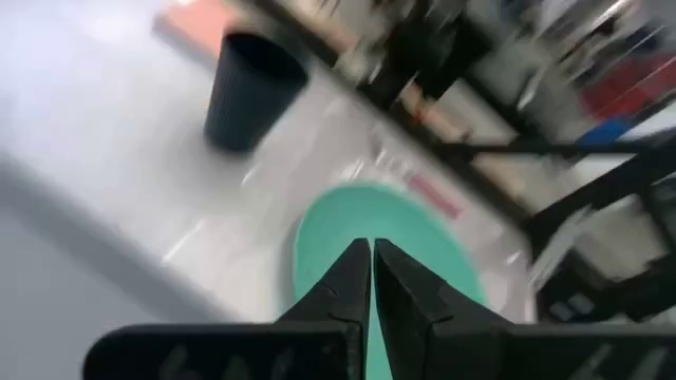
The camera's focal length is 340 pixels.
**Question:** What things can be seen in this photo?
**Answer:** A black gripper, a round mint-green plate, a dark cup, a pale table and some blurry clutter in the background are in view.

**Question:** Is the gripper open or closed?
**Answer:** The gripper is closed, with its two fingers almost touching.

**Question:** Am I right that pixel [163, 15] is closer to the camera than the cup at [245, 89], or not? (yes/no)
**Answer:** No.

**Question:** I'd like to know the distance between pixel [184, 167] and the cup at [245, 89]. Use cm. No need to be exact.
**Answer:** 9

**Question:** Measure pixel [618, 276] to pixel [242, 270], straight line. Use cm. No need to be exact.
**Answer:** 71

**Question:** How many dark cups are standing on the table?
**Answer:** There is one dark cup on the table.

